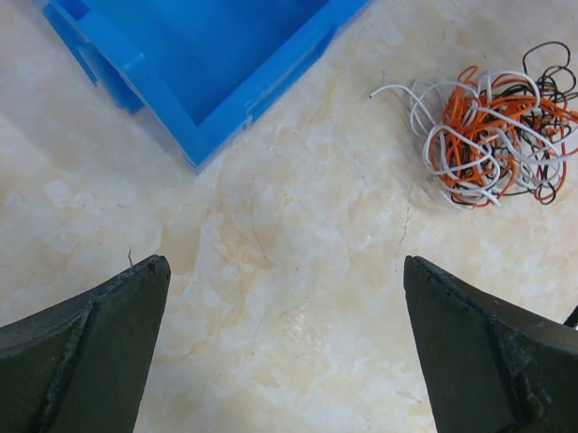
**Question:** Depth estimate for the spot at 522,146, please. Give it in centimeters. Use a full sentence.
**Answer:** The spot at 522,146 has a depth from the camera of 26.0 centimeters.

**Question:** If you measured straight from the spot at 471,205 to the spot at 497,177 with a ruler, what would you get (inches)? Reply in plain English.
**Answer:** Straight-line distance, the spot at 471,205 to the spot at 497,177: 1.8 inches.

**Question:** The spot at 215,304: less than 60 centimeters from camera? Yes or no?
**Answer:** yes

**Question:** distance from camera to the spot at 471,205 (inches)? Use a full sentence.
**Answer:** In camera coordinates, the spot at 471,205 has a depth of 11.2 inches.

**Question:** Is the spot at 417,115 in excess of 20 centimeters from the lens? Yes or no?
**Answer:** yes

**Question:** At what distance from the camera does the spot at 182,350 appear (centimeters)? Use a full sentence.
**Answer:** The z-distance from the camera to the spot at 182,350 is 25.4 centimeters.

